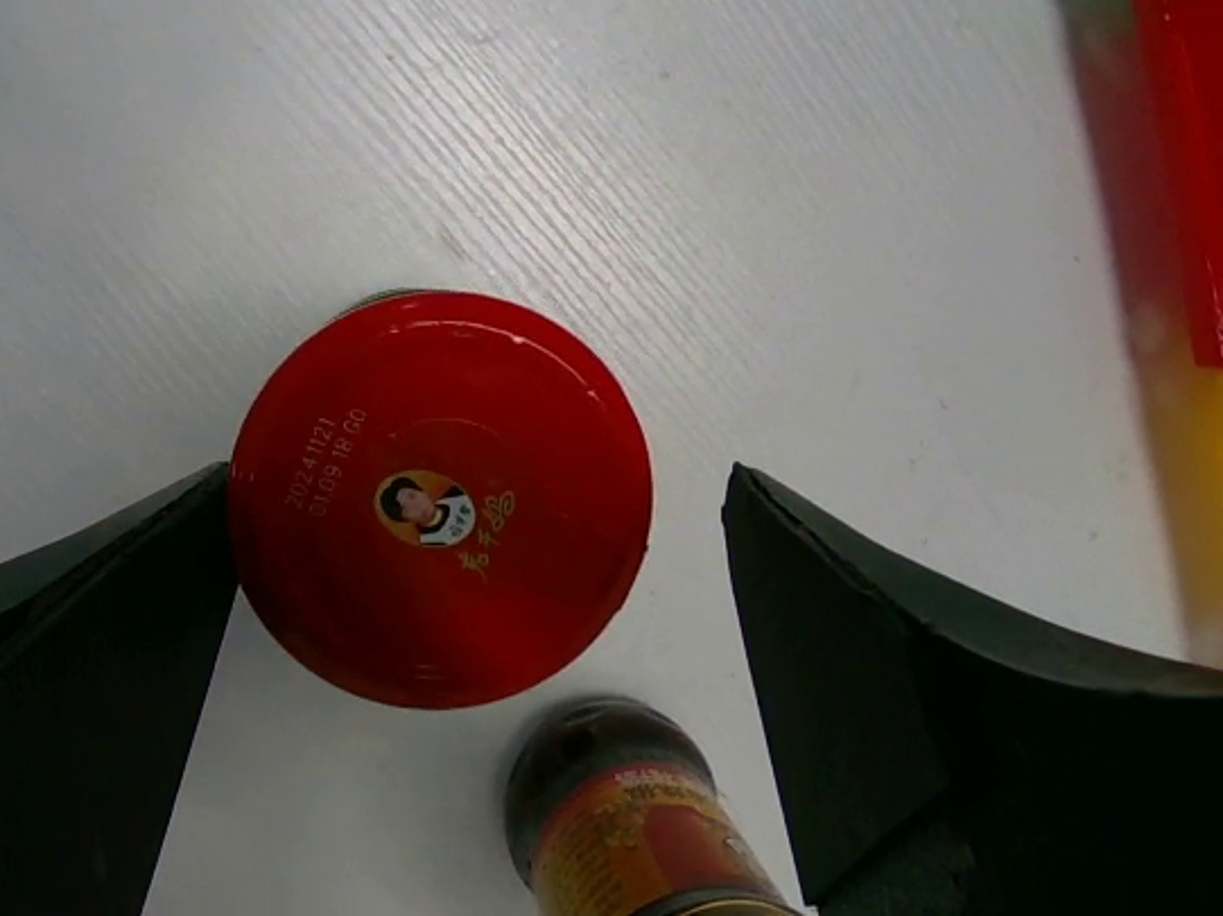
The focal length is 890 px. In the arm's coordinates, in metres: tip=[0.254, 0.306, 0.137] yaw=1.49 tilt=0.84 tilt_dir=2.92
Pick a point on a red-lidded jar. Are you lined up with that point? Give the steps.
Red-lidded jar: at (444, 480)
Going straight down, the gripper lands at: (485, 485)
Error right in the picture ≈ -0.008 m
Error up in the picture ≈ 0.004 m
Picture right, in the arm's axes = (cos(yaw), sin(yaw)) = (cos(1.49), sin(1.49)) = (0.081, 0.997)
Picture up, in the arm's axes = (-sin(yaw), cos(yaw)) = (-0.997, 0.081)
Move = error right × picture right + error up × picture up = -0.008 × (0.081, 0.997) + 0.004 × (-0.997, 0.081) = (-0.005, -0.008) m
New position = tip + move = (0.254, 0.306) + (-0.005, -0.008) = (0.249, 0.298) m
Length of the move = √((-0.005)² + (-0.008)²) = 0.009 m
Lined up (within 0.02 m)? 0.009 < 0.02, so yes
